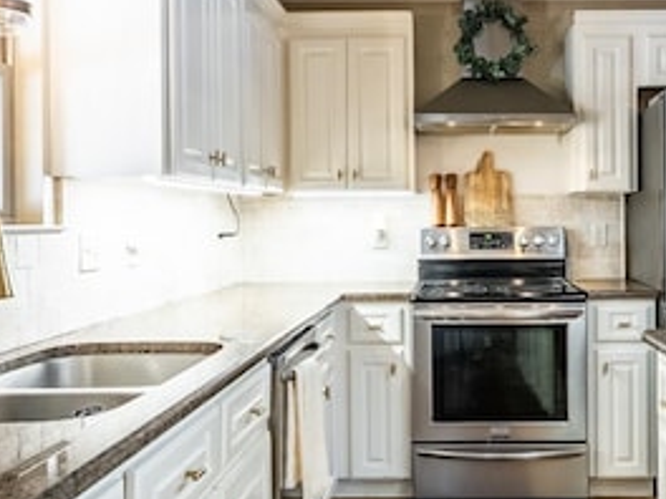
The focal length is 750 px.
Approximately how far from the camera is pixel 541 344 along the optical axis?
10.2 ft

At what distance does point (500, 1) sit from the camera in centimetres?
354

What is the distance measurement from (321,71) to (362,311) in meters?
1.18

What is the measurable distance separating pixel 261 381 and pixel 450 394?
1.38 m

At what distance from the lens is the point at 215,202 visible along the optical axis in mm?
3578

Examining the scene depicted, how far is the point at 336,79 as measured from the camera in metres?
3.59

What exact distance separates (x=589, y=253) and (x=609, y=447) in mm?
1036

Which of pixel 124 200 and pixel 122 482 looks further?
pixel 124 200

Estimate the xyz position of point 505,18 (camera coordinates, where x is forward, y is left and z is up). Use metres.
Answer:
(3.46, -0.83, 1.10)

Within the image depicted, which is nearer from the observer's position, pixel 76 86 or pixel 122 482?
pixel 122 482

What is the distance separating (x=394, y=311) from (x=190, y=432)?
5.99ft

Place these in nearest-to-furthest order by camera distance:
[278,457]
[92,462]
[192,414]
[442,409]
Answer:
[92,462]
[192,414]
[278,457]
[442,409]

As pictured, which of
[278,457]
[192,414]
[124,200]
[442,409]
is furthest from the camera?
[442,409]

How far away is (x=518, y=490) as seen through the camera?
10.4 ft

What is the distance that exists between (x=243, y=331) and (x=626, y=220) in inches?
89.8

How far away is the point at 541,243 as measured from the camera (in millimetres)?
3578

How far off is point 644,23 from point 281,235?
2.09 meters

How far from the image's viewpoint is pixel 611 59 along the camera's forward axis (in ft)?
11.1

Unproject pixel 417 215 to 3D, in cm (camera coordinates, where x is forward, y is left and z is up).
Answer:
(387, -46, 18)

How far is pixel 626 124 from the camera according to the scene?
133 inches

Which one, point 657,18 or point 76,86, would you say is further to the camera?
point 657,18

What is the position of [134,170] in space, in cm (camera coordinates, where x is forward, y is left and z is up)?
(220, 54, 23)

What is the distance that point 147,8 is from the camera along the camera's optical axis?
7.25 ft
